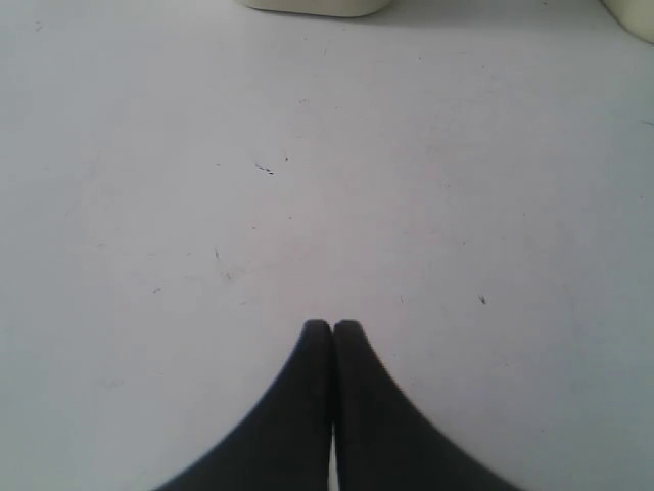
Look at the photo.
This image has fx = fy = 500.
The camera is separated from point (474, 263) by 270 mm.
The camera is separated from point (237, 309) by 247 mm.
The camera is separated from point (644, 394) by 223 mm.
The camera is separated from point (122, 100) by 362 mm.
